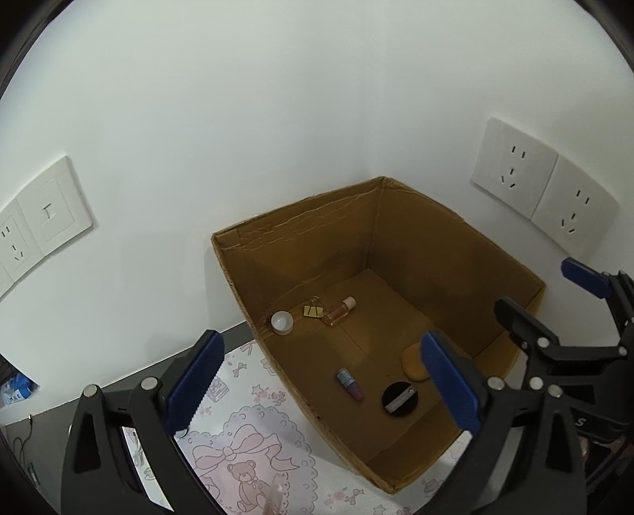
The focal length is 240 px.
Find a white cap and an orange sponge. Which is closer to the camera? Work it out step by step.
White cap: at (281, 321), depth ≈ 38.2 cm
Orange sponge: at (413, 361), depth ≈ 34.2 cm
Comparison: 34.2 < 38.2
Closer to the camera: orange sponge
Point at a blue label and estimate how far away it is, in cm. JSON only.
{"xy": [348, 380], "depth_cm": 32.4}
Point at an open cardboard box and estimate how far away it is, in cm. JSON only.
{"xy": [301, 222], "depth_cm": 32.6}
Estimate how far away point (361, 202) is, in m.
0.368
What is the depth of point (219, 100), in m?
0.189
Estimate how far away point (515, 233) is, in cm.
21.7
